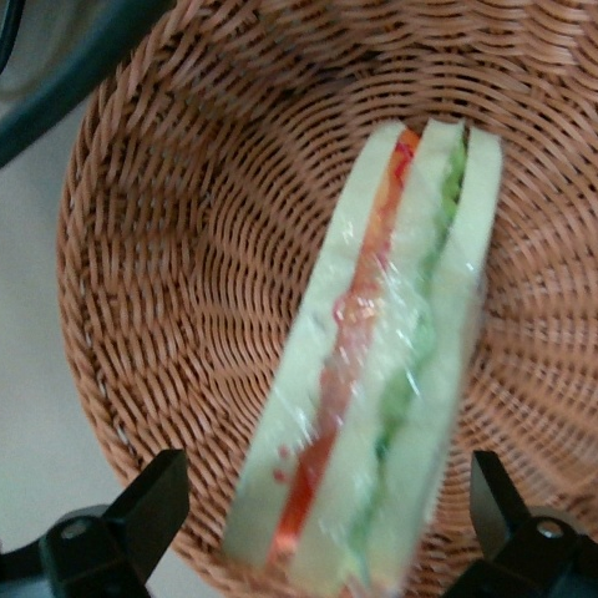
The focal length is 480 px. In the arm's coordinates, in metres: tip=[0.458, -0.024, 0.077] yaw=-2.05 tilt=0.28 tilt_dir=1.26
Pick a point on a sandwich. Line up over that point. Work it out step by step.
Sandwich: at (379, 360)
Going straight down, the gripper lands at: (332, 460)
Error right in the picture ≈ 0.021 m
Error up in the picture ≈ 0.044 m
Picture right, in the arm's axes = (cos(yaw), sin(yaw)) = (cos(-2.05), sin(-2.05)) = (-0.461, -0.887)
Picture up, in the arm's axes = (-sin(yaw), cos(yaw)) = (0.887, -0.461)
Move = error right × picture right + error up × picture up = 0.021 × (-0.461, -0.887) + 0.044 × (0.887, -0.461) = (0.029, -0.039) m
New position = tip + move = (0.458, -0.024) + (0.029, -0.039) = (0.487, -0.063) m
Distance to move = √(0.029² + (-0.039)²) = 0.049 m
Already lined up (within 0.02 m)? 0.049 ≥ 0.02, so no
